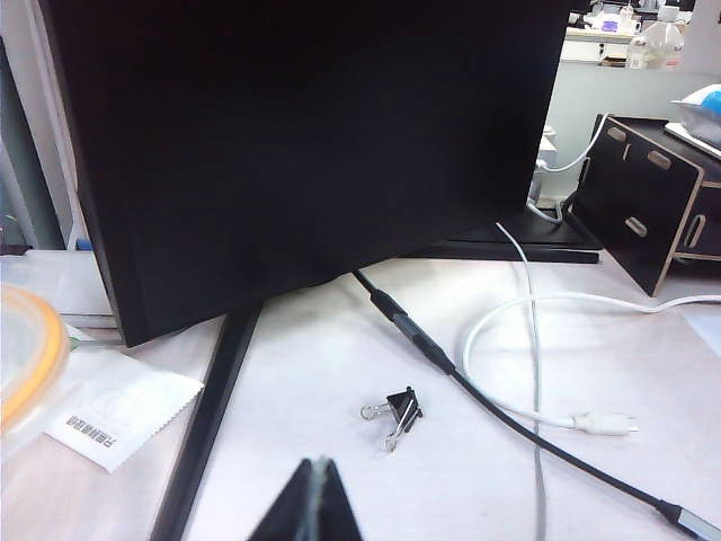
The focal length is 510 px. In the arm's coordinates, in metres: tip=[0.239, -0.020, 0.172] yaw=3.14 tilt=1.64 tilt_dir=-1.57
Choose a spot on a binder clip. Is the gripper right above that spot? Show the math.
Binder clip: pixel (394, 413)
Where the gripper would land: below the picture
Offset right in the picture ≈ 0.032 m
Offset up in the picture ≈ 0.170 m
Picture right, in the arm's axes = (cos(yaw), sin(yaw)) = (cos(3.14), sin(3.14)) = (-1.000, 0.002)
Picture up, in the arm's axes = (-sin(yaw), cos(yaw)) = (-0.002, -1.000)
Move = offset right × picture right + offset up × picture up = 0.032 × (-1.000, 0.002) + 0.170 × (-0.002, -1.000) = (-0.032, -0.170) m
Target = tip + move = (0.239, -0.020) + (-0.032, -0.170) = (0.207, -0.190) m
Length of the move = √((-0.032)² + (-0.170)²) = 0.173 m
Lined up (within 0.02 m)? 0.173 ≥ 0.02, so no
